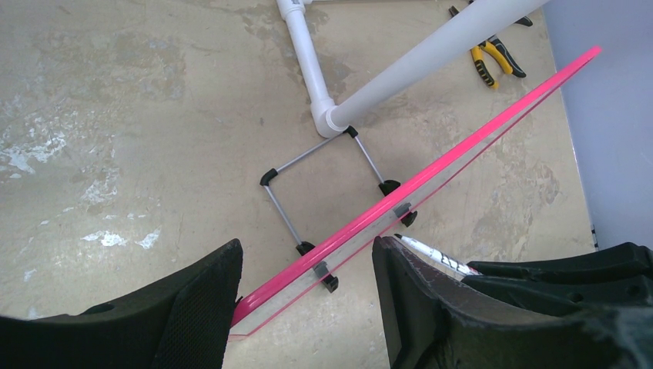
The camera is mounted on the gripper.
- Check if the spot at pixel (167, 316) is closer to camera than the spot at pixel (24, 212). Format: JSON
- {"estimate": true}
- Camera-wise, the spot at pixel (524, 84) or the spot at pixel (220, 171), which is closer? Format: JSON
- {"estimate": "spot at pixel (220, 171)"}
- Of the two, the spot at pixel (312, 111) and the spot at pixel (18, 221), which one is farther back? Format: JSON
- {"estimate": "spot at pixel (312, 111)"}
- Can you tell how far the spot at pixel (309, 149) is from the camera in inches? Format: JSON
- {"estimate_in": 17.6}
